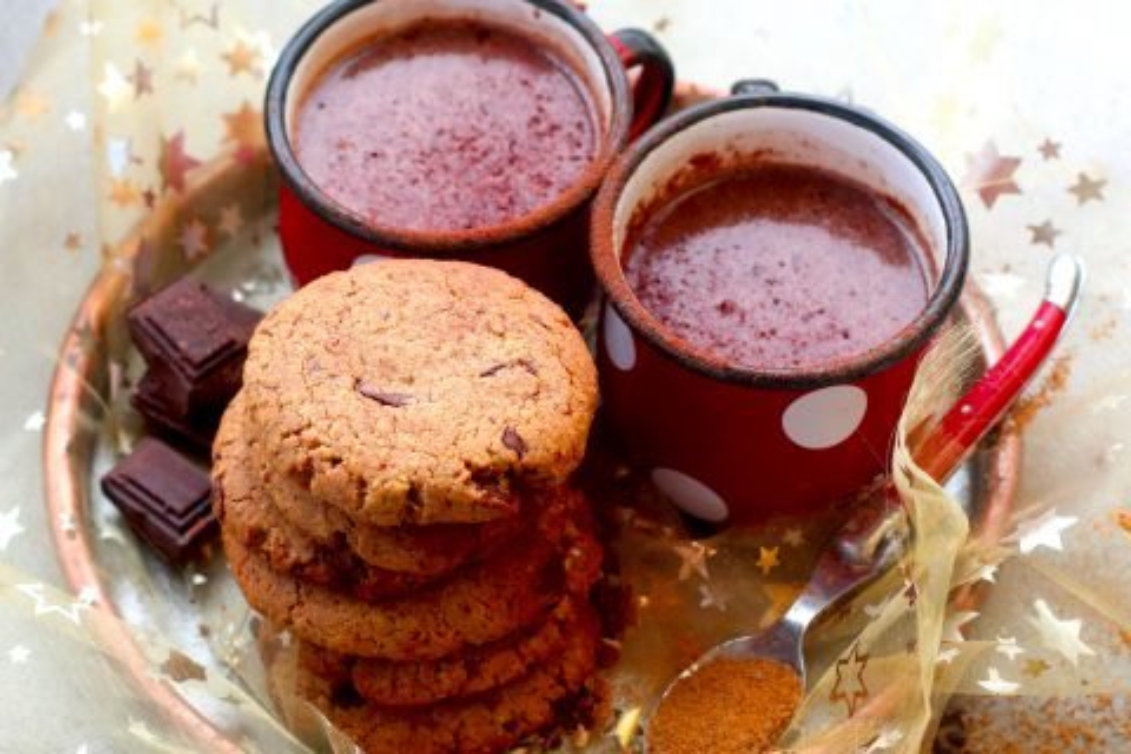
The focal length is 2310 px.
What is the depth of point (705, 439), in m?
0.502
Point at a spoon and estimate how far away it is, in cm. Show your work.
Pixel: (882, 510)
Endpoints: (646, 745), (1080, 265)
Apparent size = √((1080 − 646)² + (745 − 265)²) = 647 px
Real size ≈ 14.5 cm
Depth = focal length × real size ÷ apparent size = 2310 × 14.5 ÷ 647 = 51.8 cm
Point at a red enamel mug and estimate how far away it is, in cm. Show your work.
Pixel: (748, 408)
Endpoints: (724, 521), (814, 97)
Apparent size = √((814 − 724)² + (521 − 97)²) = 433 px
Real size ≈ 9.5 cm
Depth = focal length × real size ÷ apparent size = 2310 × 9.5 ÷ 433 = 50.7 cm
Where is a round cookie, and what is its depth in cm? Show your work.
Pixel: (439, 604)
Endpoints: (255, 609), (599, 566)
Apparent size = √((599 − 255)² + (609 − 566)²) = 347 px
Real size ≈ 7.1 cm
Depth = focal length × real size ÷ apparent size = 2310 × 7.1 ÷ 347 = 47.3 cm
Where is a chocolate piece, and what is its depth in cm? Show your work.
Pixel: (194, 345)
Endpoints: (177, 281), (208, 406)
Apparent size = √((208 − 177)² + (406 − 281)²) = 129 px
Real size ≈ 3.0 cm
Depth = focal length × real size ÷ apparent size = 2310 × 3.0 ÷ 129 = 53.7 cm
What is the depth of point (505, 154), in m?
0.539
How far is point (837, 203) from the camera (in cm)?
53.2
